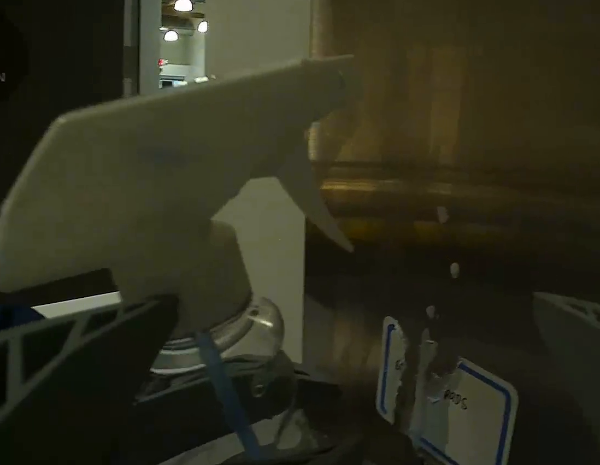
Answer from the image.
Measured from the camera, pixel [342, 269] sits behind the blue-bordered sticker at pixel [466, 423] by 6.6cm.
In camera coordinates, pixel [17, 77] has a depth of 158.9cm.
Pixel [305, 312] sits 35.0cm from the camera.
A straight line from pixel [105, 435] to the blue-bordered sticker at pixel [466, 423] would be 19.4cm long.
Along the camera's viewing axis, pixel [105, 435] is 9.4cm out.
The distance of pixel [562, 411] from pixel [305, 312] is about 18.0cm.
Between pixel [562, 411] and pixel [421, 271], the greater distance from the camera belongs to pixel [421, 271].
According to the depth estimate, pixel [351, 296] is 30.7cm from the camera.
